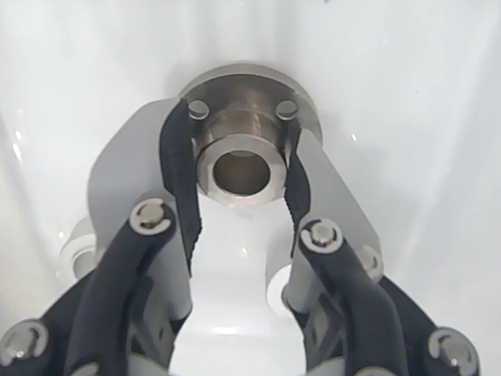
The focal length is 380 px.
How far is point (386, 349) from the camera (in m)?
0.067
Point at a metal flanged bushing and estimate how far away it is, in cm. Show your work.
Location: (242, 167)
Opposite edges: (242, 63), (268, 202)
Size in the image = √((268 - 242)² + (202 - 63)²) = 141 px
Real size ≈ 4.8 cm
Depth = focal length × real size / size in the image = 380 × 4.8 / 141 = 12.9 cm
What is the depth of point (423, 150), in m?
0.145
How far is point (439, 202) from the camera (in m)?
0.157
